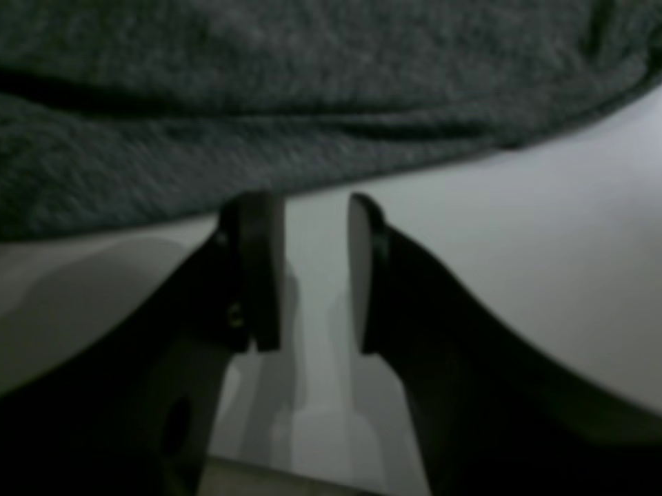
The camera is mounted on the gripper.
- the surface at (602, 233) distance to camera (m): 0.152
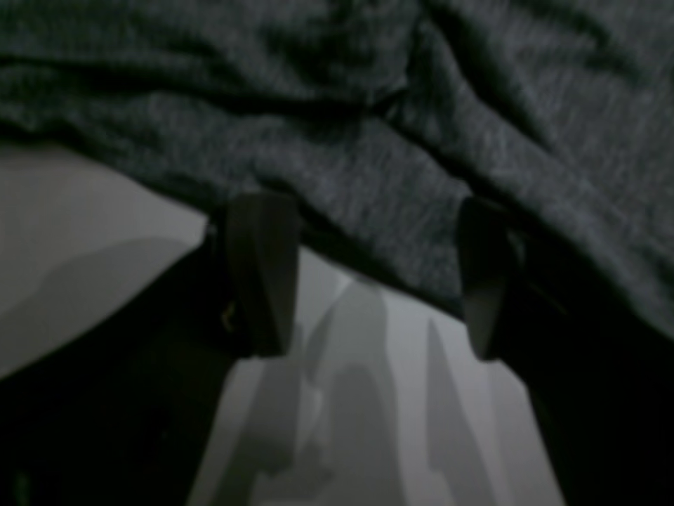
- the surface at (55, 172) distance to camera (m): 0.185
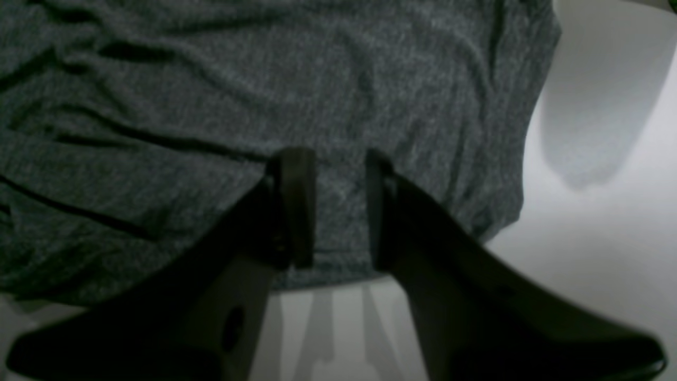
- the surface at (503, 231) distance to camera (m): 0.199
